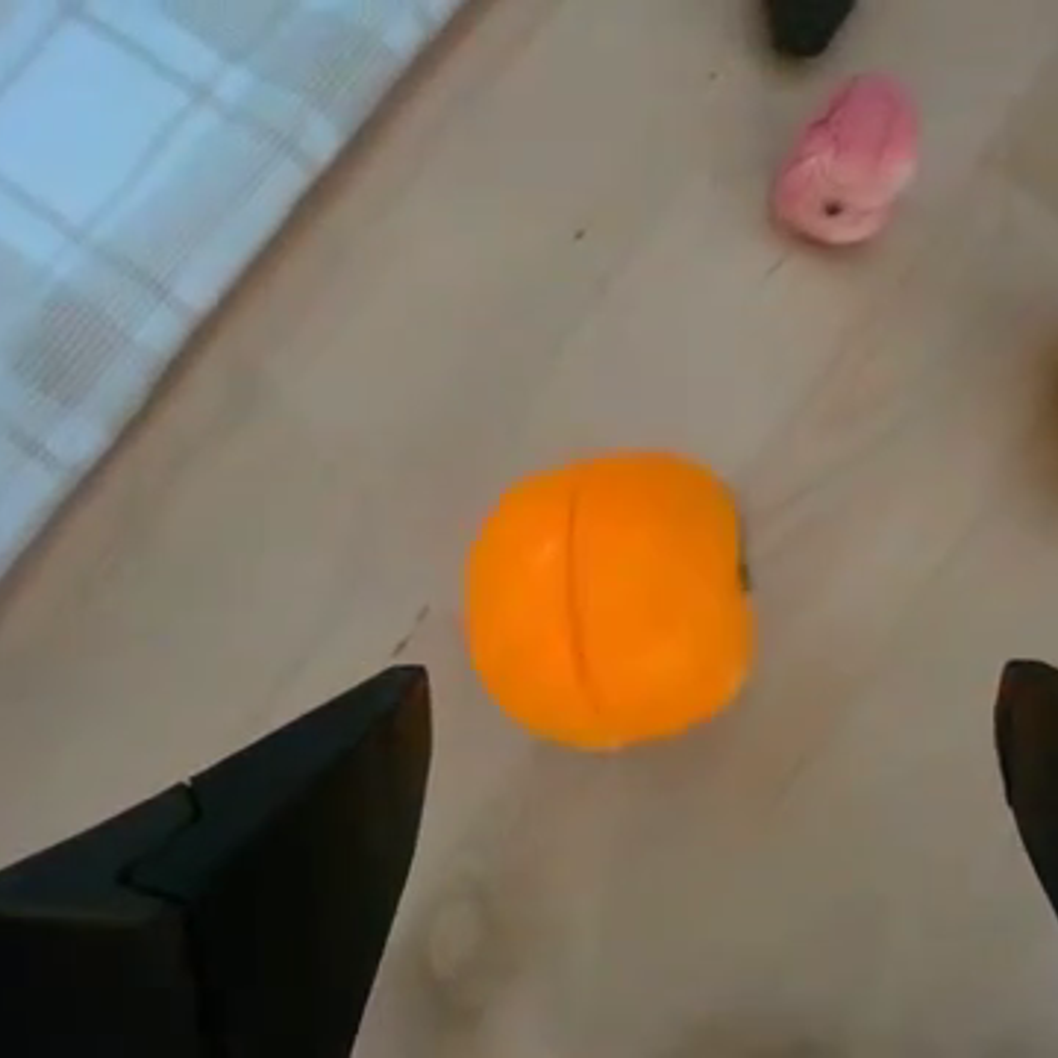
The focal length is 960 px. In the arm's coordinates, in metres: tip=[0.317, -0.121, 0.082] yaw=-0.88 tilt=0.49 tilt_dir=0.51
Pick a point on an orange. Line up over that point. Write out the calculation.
Orange: pixel (609, 627)
Spot straight below the gripper: (644, 695)
Error right in the picture ~ -0.005 m
Error up in the picture ~ 0.011 m
Picture right, in the arm's axes = (cos(yaw), sin(yaw)) = (cos(-0.88), sin(-0.88)) = (0.637, -0.771)
Picture up, in the arm's axes = (-sin(yaw), cos(yaw)) = (0.771, 0.637)
Move = error right * picture right + error up * picture up = -0.005 * (0.637, -0.771) + 0.011 * (0.771, 0.637) = (0.005, 0.011) m
Goal = tip + move = (0.317, -0.121) + (0.005, 0.011) = (0.322, -0.110) m
Length of the move = sqrt(0.005**2 + 0.011**2) = 0.012 m
Already lined up (within 0.02 m)? 0.012 < 0.02, so yes
